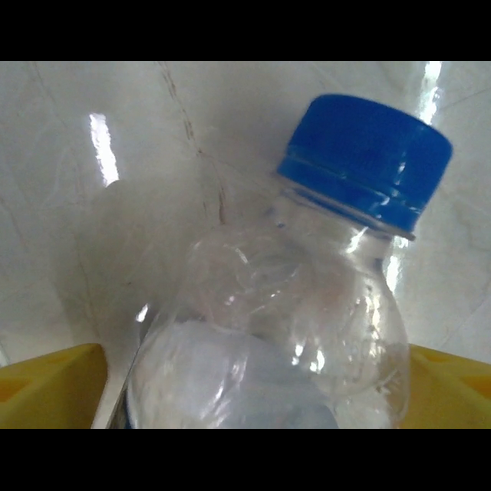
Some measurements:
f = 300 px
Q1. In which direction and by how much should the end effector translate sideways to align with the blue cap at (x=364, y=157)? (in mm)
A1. Right by 26 mm

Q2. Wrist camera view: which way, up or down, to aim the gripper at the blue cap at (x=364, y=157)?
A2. Up

